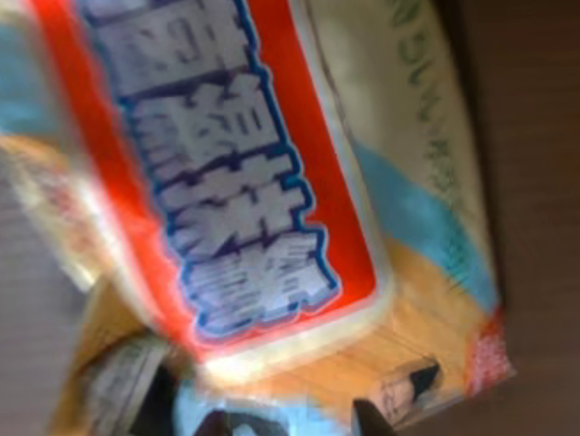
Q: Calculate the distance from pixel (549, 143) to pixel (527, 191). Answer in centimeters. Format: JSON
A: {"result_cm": 1.5}
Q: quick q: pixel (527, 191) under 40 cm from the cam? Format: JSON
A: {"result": true}
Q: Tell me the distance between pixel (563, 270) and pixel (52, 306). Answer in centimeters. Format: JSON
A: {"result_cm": 16.0}
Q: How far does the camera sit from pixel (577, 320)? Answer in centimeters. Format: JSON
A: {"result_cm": 19.5}
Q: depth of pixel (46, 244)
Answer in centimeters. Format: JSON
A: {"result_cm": 16.1}
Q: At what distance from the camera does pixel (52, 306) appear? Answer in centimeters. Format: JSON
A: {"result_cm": 17.2}
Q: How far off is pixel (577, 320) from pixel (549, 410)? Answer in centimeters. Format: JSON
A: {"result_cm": 4.5}
